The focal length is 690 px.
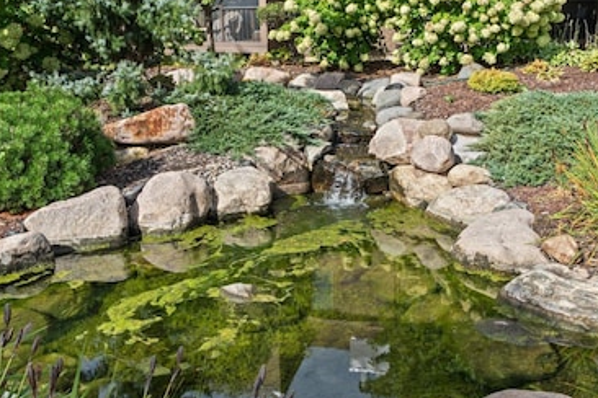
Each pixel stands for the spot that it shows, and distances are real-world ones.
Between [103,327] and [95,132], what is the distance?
2.90 metres

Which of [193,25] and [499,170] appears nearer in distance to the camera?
[499,170]

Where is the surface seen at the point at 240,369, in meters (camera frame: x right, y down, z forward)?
(-0.39, 1.17, 4.74)

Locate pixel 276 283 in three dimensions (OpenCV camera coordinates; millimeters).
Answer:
(-191, 744, 6104)

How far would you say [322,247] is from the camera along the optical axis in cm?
693

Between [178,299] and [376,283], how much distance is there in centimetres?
172

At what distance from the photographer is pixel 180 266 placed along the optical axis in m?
6.48

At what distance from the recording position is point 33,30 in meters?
9.48

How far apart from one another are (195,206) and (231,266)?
1.18 metres

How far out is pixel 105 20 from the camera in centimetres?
936

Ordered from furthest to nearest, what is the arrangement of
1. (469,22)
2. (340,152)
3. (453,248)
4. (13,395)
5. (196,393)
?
(469,22)
(340,152)
(453,248)
(196,393)
(13,395)

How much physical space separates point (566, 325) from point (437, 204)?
2.64 meters

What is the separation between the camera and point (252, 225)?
7498 millimetres

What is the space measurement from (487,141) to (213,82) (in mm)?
3848

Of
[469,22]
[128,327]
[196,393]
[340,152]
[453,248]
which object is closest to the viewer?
[196,393]

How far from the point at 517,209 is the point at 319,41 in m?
7.28

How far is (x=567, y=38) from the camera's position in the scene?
649 inches

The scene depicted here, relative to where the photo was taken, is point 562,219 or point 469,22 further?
point 469,22

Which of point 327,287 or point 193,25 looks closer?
point 327,287

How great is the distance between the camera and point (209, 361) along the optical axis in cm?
485

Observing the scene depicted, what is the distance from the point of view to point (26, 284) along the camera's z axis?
6108 millimetres

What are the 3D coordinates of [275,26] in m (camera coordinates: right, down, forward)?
(-0.59, -4.38, 17.48)

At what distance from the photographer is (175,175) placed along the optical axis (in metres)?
7.45
